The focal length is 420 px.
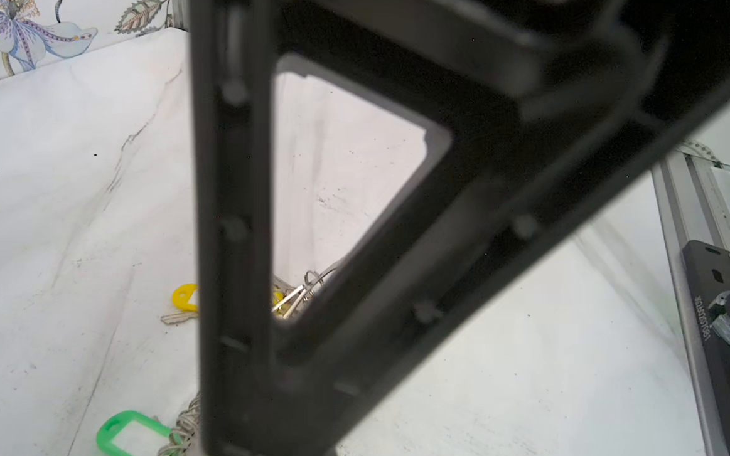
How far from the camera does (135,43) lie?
23.10 inches

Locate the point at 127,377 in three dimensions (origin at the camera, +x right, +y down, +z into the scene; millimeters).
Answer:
(-133, 78, 219)

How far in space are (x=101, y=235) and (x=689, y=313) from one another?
0.443m

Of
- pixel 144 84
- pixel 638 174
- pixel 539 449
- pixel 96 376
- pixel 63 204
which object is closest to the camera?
pixel 638 174

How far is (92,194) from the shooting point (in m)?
0.327

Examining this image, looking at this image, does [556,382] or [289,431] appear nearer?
[289,431]

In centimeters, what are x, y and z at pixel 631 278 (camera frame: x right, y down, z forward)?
(20.7, 3.7, 37.0)

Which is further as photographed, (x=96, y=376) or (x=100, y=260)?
(x=100, y=260)

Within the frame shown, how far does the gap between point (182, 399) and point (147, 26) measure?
0.661m

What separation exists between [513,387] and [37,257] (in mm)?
324

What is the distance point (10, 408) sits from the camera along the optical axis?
0.636 ft

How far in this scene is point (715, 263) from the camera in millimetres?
387

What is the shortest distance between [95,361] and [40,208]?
157 mm

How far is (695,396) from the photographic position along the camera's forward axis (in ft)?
0.962

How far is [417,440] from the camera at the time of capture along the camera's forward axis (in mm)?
230

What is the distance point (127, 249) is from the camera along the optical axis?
28.9 cm

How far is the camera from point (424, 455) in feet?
0.738

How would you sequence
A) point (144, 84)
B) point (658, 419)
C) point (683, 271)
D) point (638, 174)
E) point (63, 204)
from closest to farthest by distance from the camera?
point (638, 174), point (658, 419), point (63, 204), point (683, 271), point (144, 84)

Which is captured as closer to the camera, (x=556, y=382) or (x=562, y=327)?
(x=556, y=382)

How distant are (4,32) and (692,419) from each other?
0.744 metres

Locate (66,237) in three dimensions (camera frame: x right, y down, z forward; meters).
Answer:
(-0.223, 0.007, 0.286)

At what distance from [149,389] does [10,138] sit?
0.316 metres

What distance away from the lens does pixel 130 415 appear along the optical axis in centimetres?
20.4
